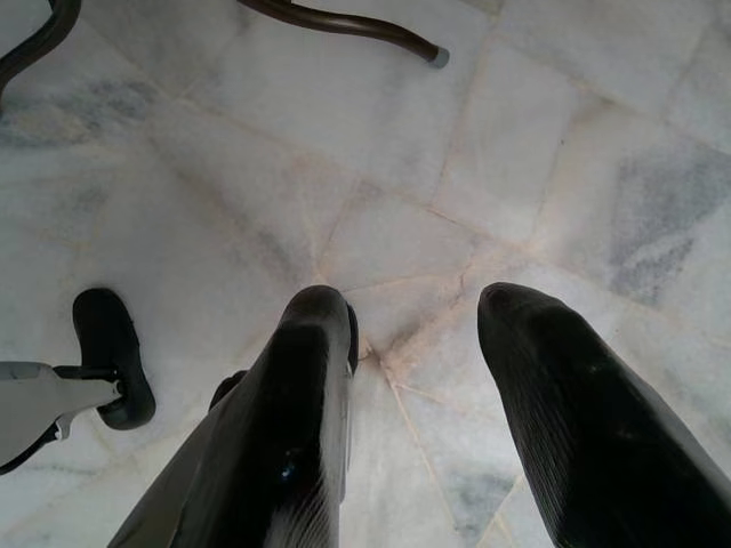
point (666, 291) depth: 63.4 centimetres
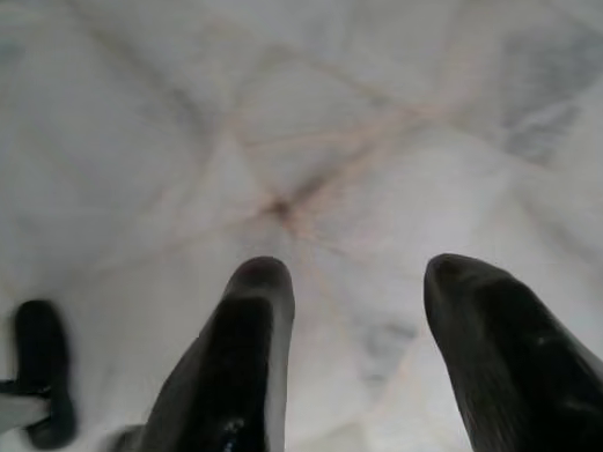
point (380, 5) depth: 77.0 centimetres
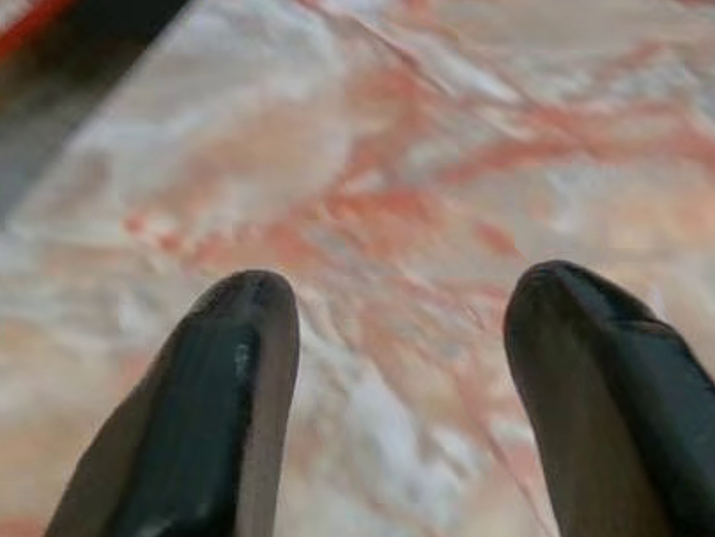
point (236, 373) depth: 6.9 centimetres
